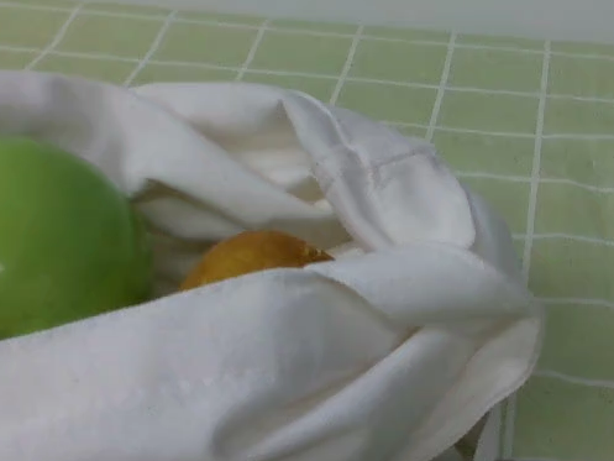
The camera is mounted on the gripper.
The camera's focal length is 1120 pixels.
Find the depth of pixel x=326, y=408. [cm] Approx. 26.1 cm.
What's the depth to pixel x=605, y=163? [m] Approx. 0.509 m.
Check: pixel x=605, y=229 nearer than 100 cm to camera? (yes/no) Yes.
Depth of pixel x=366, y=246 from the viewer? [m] Approx. 0.331 m.
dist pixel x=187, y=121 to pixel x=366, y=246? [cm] Approx. 7.3 cm.
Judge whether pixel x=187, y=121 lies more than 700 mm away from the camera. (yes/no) No.
